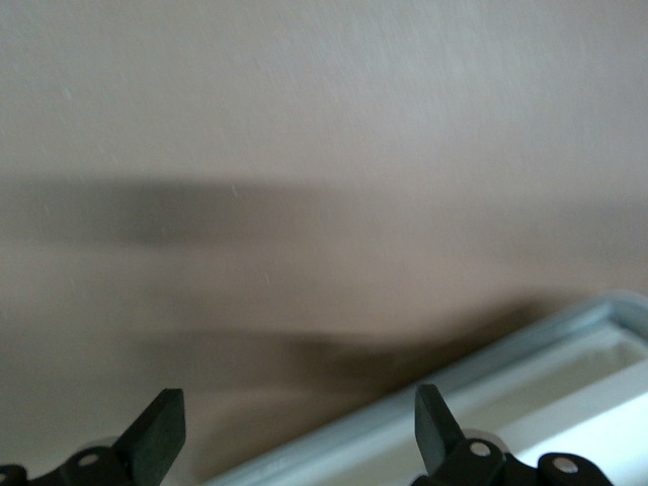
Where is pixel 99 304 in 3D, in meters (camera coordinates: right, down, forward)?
(-0.114, 0.029, 0.195)

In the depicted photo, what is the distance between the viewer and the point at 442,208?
0.19 metres

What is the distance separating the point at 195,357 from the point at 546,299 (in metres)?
0.19

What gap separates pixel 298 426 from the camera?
224 millimetres

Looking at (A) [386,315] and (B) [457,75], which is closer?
(B) [457,75]

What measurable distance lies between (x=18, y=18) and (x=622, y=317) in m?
0.30

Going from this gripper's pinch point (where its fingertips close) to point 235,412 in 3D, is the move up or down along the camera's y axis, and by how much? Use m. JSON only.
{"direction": "down", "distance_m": 0.031}

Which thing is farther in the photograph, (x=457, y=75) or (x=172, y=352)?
(x=172, y=352)

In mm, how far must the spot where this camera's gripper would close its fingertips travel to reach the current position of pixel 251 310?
56

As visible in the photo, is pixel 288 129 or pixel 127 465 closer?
pixel 127 465

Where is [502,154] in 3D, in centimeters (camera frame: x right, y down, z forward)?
(8.3, -4.4, 18.4)

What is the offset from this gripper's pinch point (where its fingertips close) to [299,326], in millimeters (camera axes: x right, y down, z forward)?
(-4, -21, 42)

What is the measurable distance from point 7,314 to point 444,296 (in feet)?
0.73

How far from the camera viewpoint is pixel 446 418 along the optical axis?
0.404 ft

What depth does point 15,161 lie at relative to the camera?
17.3 centimetres

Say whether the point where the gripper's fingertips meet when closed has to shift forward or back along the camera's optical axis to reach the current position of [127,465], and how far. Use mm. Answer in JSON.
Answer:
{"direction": "back", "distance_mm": 56}

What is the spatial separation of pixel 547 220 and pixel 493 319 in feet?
0.19

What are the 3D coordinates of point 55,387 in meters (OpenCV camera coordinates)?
(-0.146, 0.075, 0.209)

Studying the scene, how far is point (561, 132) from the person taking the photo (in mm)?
183

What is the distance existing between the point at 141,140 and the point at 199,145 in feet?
0.09

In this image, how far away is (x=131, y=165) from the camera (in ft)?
0.58

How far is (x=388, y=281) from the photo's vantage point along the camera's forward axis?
20.1 cm

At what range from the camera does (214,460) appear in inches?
9.00

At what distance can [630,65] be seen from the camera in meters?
0.18

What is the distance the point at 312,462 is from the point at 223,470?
6.0 cm

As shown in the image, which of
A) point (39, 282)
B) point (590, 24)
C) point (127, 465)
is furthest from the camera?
point (39, 282)

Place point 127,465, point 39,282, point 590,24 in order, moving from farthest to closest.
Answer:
point 39,282 > point 590,24 > point 127,465
